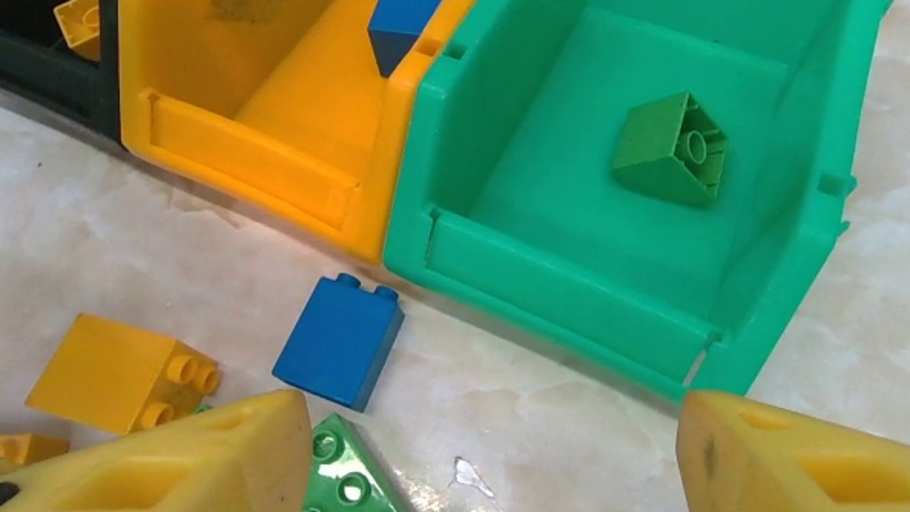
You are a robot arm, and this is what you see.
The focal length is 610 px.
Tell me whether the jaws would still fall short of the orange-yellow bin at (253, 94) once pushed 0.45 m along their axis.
no
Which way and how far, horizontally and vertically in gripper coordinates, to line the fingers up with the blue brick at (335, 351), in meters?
left: 0.054 m, down: 0.067 m
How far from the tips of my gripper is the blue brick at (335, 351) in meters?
0.129 m
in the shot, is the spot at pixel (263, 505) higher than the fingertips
no
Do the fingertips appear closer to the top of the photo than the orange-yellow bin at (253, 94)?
no
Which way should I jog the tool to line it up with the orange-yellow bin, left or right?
left
